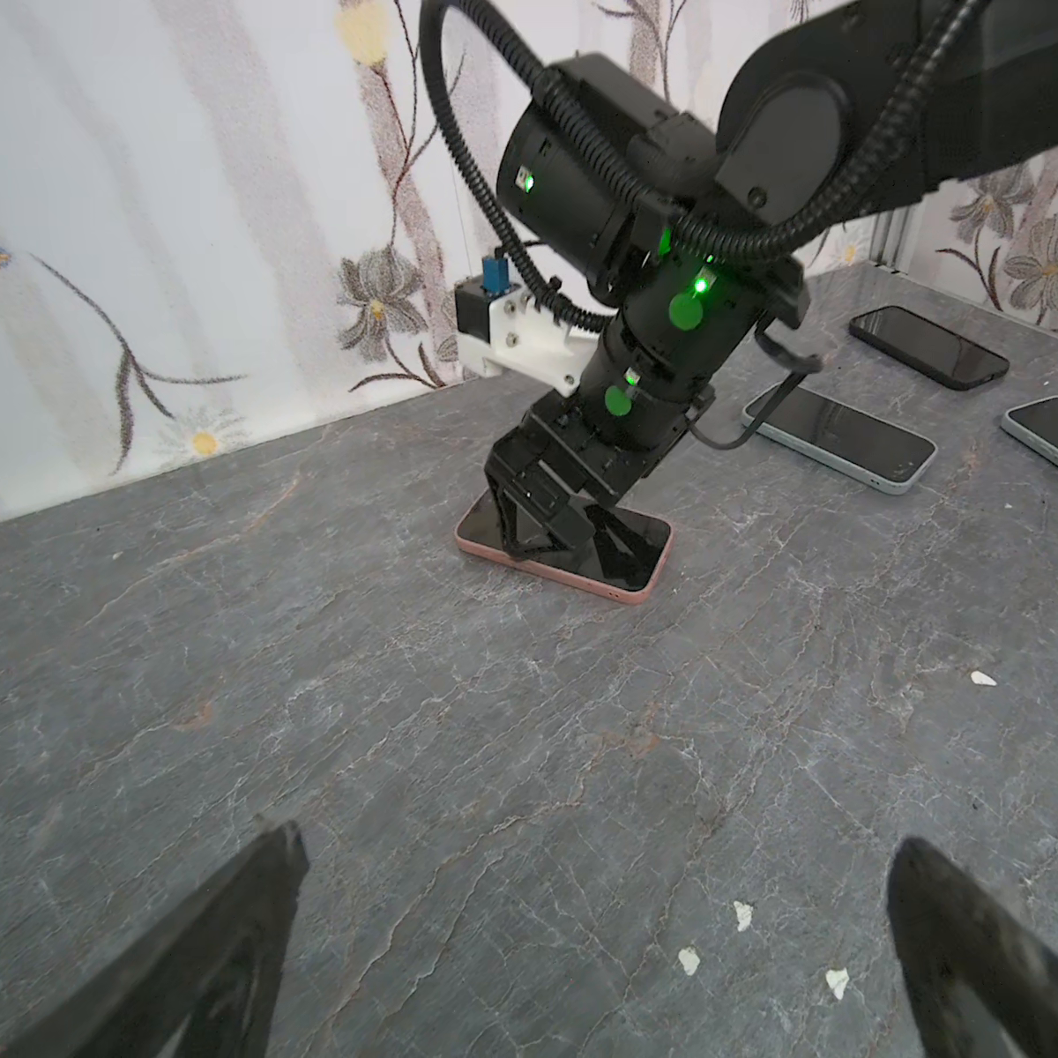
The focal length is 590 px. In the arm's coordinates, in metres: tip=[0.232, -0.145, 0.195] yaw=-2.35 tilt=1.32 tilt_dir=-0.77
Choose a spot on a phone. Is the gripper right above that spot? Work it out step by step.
Phone: at (628, 549)
Going straight down, the gripper lands: below the image
Error right in the image ≈ 0.024 m
Error up in the image ≈ 0.259 m
Image right, in the arm's axes = (cos(yaw), sin(yaw)) = (cos(-2.35), sin(-2.35)) = (-0.703, -0.711)
Image up, in the arm's axes = (-sin(yaw), cos(yaw)) = (0.711, -0.703)
Move = error right × image right + error up × image up = 0.024 × (-0.703, -0.711) + 0.259 × (0.711, -0.703) = (0.167, -0.199) m
Goal = tip + move = (0.232, -0.145) + (0.167, -0.199) = (0.399, -0.344) m
Distance to move = √(0.167² + (-0.199)²) = 0.260 m
Lined up (within 0.02 m)? 0.260 ≥ 0.02, so no
